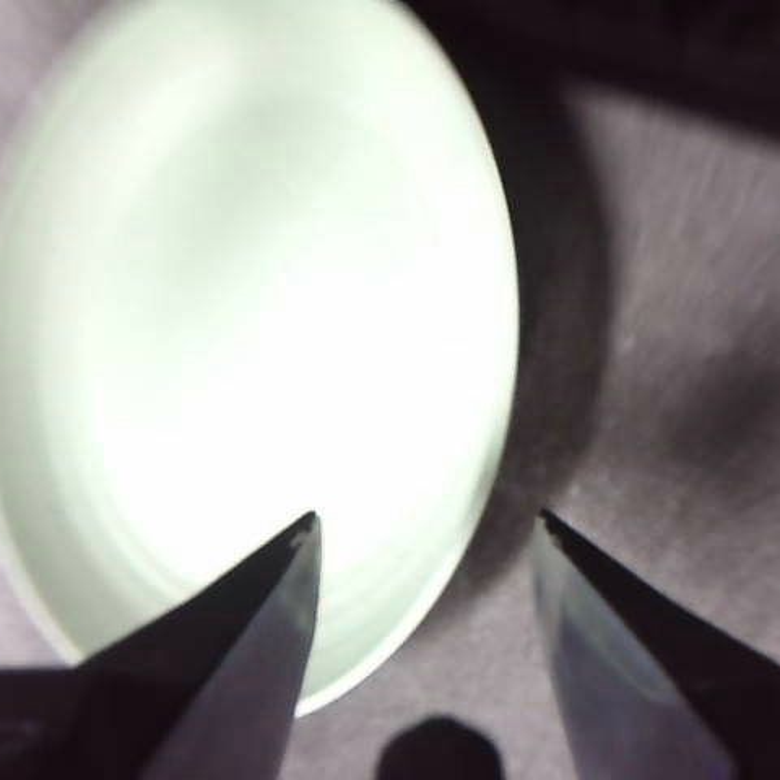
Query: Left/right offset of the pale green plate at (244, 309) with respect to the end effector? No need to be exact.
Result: 5 centimeters to the left
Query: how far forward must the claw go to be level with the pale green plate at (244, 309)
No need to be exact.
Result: 9 centimeters
